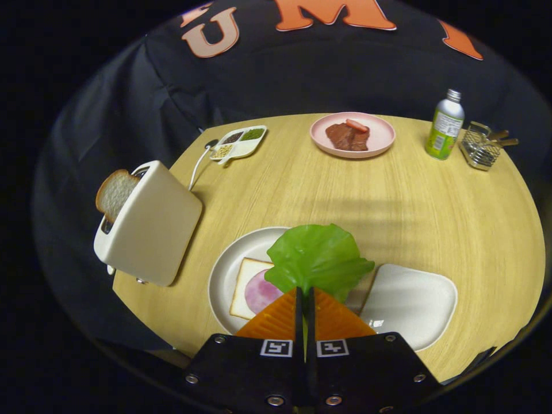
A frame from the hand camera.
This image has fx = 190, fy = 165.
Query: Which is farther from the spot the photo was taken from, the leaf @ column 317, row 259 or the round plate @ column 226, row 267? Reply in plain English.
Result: The more distant is the round plate.
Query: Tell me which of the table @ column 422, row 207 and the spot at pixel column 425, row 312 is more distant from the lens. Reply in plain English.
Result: The farther one is the table @ column 422, row 207.
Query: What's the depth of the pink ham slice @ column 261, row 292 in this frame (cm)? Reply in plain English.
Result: It's roughly 22.3cm from the lens.
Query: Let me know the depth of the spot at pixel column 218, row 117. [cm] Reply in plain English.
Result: Its depth is about 90.7cm.
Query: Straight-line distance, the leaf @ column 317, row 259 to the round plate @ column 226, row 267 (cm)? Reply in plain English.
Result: ~17.8cm
